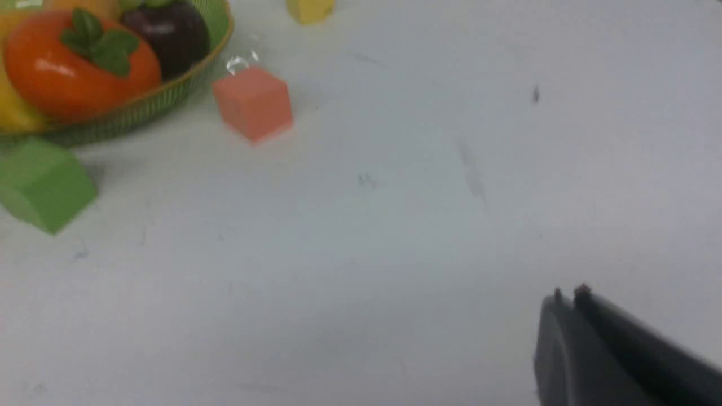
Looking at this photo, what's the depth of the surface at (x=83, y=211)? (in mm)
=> Somewhere near 300 millimeters.
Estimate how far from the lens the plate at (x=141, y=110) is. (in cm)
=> Roughly 33 centimeters.
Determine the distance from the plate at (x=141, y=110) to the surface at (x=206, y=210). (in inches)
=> It's about 3 inches.
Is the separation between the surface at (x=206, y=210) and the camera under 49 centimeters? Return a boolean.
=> true
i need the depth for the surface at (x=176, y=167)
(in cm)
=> The surface at (x=176, y=167) sits about 33 centimeters away.
